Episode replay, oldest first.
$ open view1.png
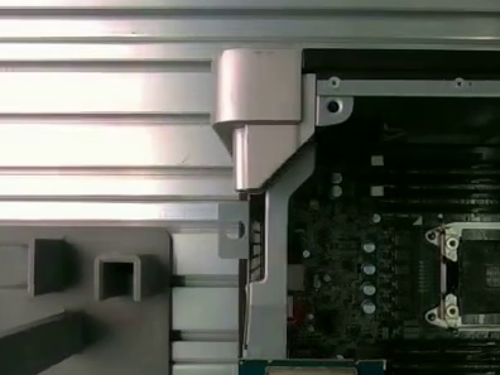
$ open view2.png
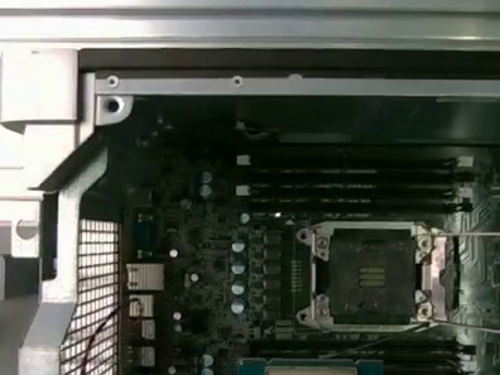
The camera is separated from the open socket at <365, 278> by thirty-four centimetres.
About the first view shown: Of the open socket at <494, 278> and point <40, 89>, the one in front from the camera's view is the open socket at <494, 278>.
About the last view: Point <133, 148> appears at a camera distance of twenty-six centimetres.
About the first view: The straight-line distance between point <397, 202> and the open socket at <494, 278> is nine centimetres.
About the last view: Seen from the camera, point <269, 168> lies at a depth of thirty-five centimetres.
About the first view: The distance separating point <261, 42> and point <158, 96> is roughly nine centimetres.
